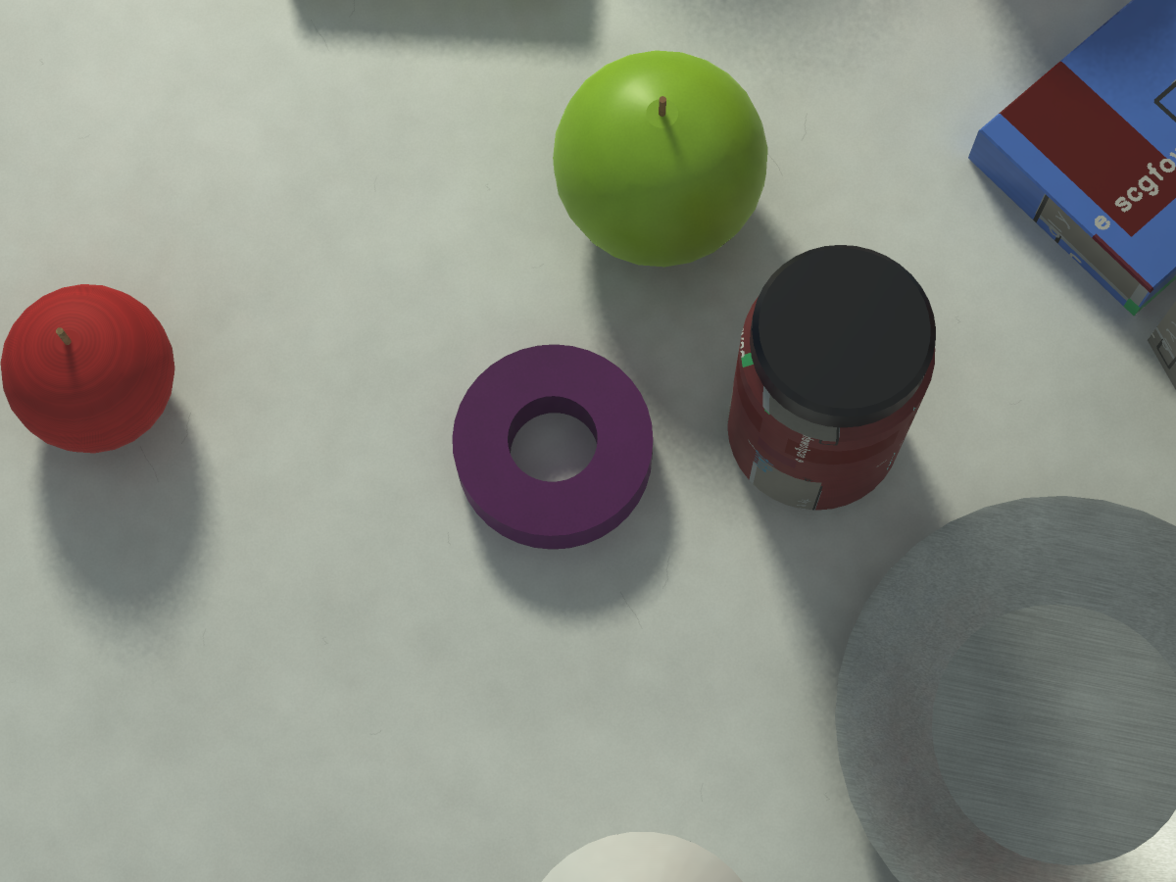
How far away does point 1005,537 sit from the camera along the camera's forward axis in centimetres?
68.2

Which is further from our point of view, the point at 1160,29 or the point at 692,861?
the point at 1160,29

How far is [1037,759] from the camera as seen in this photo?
671 mm

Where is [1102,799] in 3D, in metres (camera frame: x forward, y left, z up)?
(0.666, -0.176, -0.122)

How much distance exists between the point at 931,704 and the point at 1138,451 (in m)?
0.123

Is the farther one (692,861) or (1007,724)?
(1007,724)

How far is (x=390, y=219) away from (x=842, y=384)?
21.6 centimetres

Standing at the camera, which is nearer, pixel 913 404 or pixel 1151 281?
pixel 913 404

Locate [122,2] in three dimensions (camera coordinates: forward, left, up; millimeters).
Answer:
(770, 184, 173)

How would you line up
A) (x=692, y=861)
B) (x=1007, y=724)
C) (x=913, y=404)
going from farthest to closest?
(x=1007, y=724) > (x=913, y=404) > (x=692, y=861)

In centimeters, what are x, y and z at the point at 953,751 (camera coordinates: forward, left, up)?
(67.2, -12.6, -10.7)

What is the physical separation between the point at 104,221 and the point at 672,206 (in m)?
0.224

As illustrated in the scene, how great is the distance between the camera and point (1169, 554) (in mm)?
678

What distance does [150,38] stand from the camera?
2.511ft

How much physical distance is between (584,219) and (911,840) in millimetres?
242

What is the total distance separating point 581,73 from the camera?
0.758 meters

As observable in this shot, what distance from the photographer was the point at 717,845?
0.667 metres

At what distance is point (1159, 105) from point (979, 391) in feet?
0.415

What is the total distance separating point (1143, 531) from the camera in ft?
2.229

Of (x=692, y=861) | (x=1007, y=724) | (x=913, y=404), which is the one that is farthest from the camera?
(x=1007, y=724)

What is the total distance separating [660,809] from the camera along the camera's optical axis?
67.1 centimetres

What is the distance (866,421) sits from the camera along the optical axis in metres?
0.611

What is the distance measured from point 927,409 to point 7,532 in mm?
337
